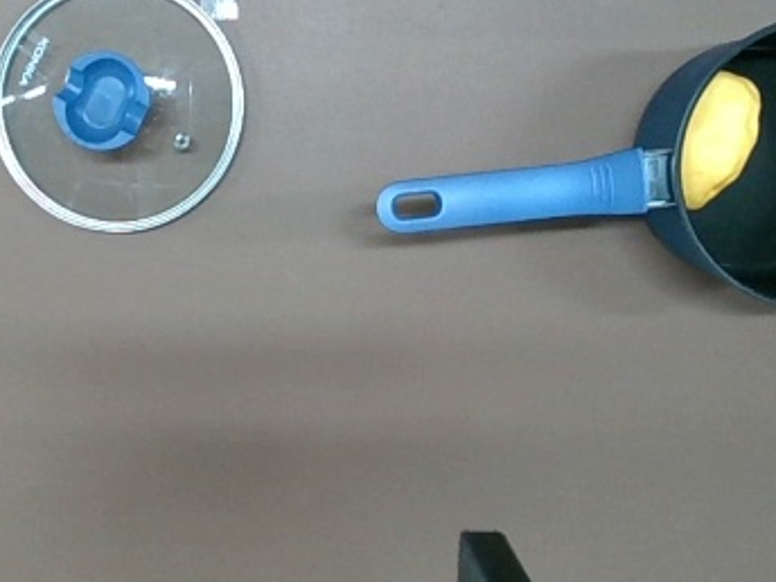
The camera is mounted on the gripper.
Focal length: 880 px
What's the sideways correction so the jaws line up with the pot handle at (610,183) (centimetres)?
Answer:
Looks like 21.0 cm to the right.
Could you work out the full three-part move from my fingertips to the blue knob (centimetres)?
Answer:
You'd move 8.6 cm to the left, 10.1 cm up and 38.7 cm forward.
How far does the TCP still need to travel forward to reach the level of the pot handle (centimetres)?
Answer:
Approximately 34.1 cm.
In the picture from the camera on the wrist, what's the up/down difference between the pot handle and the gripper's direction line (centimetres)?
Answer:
Looks like 5.2 cm up.
